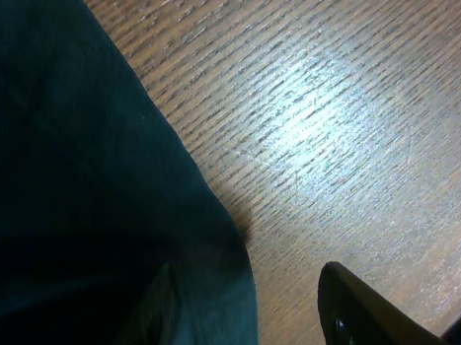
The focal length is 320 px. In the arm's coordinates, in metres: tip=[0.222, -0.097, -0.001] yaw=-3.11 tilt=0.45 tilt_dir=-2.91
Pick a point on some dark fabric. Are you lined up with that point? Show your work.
Dark fabric: at (90, 260)
Where the gripper would land: (229, 273)
Gap right in the image: about -0.039 m
Gap up in the image: about 0.016 m
Image right, in the arm's axes = (cos(yaw), sin(yaw)) = (cos(-3.11), sin(-3.11)) = (-1.000, -0.032)
Image up, in the arm's axes = (-sin(yaw), cos(yaw)) = (0.032, -1.000)
Move = gap right * image right + gap up * image up = -0.039 * (-1.000, -0.032) + 0.016 * (0.032, -1.000) = (0.040, -0.015) m
Target = tip + move = (0.222, -0.097) + (0.040, -0.015) = (0.262, -0.112) m
Distance to move = sqrt(0.040^2 + (-0.015)^2) = 0.043 m
Lined up (within 0.02 m)? 0.043 >= 0.02, so no
